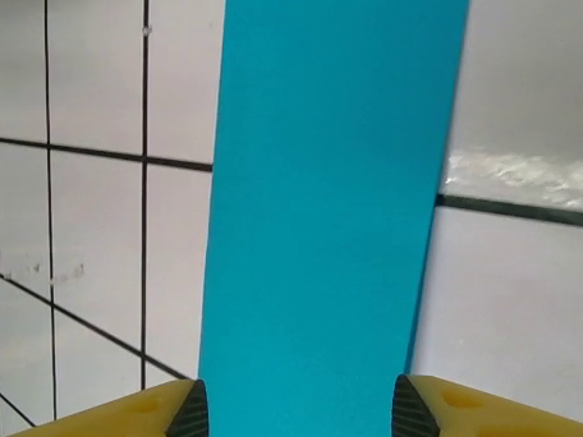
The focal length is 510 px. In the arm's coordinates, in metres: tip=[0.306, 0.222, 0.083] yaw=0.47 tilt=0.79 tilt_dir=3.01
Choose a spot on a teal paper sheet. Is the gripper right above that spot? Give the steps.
Teal paper sheet: pixel (343, 51)
Where the gripper would land: (458, 322)
Offset right in the picture ≈ -0.036 m
Offset up in the picture ≈ 0.084 m
Picture right, in the arm's axes = (cos(yaw), sin(yaw)) = (cos(0.47), sin(0.47)) = (0.892, 0.453)
Picture up, in the arm's axes = (-sin(yaw), cos(yaw)) = (-0.453, 0.892)
Move = offset right × picture right + offset up × picture up = -0.036 × (0.892, 0.453) + 0.084 × (-0.453, 0.892) = (-0.070, 0.059) m
Target = tip + move = (0.306, 0.222) + (-0.070, 0.059) = (0.236, 0.281) m
Distance to move = √((-0.070)² + 0.059²) = 0.092 m
Lined up (within 0.02 m)? 0.092 ≥ 0.02, so no
